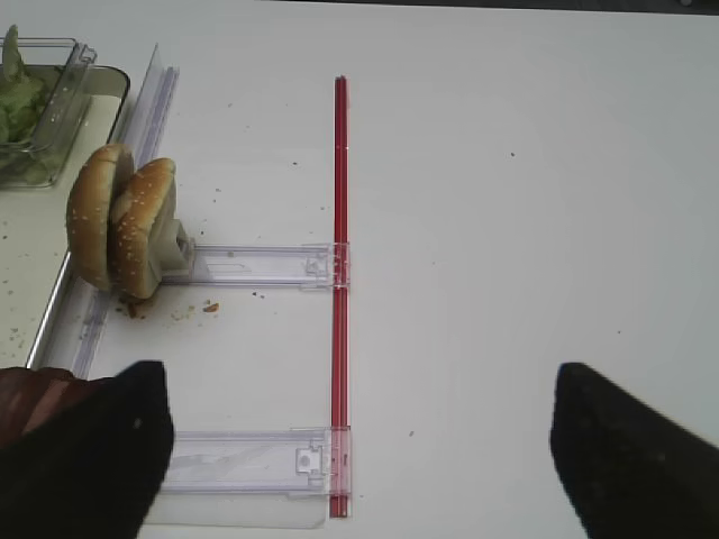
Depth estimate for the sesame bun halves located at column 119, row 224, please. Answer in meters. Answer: The camera is 0.322 m from the sesame bun halves located at column 119, row 224.
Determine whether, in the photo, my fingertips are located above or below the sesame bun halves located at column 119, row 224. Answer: In the photo, the fingertips are below the sesame bun halves located at column 119, row 224.
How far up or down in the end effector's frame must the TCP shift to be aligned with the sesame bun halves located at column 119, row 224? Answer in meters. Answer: The up/down move of the end effector in its own frame that lines it up with the sesame bun halves located at column 119, row 224 is 0.029 m down.
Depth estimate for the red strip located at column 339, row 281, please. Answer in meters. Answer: The camera is 0.400 m from the red strip located at column 339, row 281.
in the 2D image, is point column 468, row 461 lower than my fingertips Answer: Yes.
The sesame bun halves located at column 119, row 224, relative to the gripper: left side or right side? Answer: From what I can see, left.
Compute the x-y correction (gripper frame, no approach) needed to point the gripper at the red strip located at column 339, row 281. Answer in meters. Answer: To center the red strip located at column 339, row 281 on the tool axis, the gripper moves 0.015 m left and 0.093 m down.
